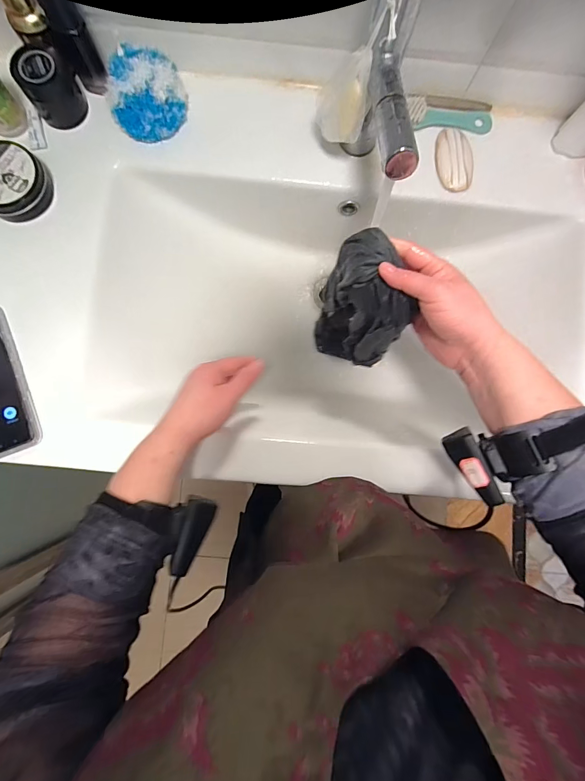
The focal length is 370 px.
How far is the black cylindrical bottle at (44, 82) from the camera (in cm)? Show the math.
Edges: (21, 46), (79, 126)
True size ≈ 11.5 cm
Apparent size = sqrt((79 - 21)^2 + (126 - 46)^2) = 99 px
Depth = focal length * true size / apparent size = 370 * 11.5 / 99 = 43.0 cm
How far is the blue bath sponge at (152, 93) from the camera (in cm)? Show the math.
Edges: (147, 47), (147, 144)
True size ≈ 11.4 cm
Apparent size = 144 - 47 = 97 px
Depth = focal length * true size / apparent size = 370 * 11.4 / 97 = 43.5 cm
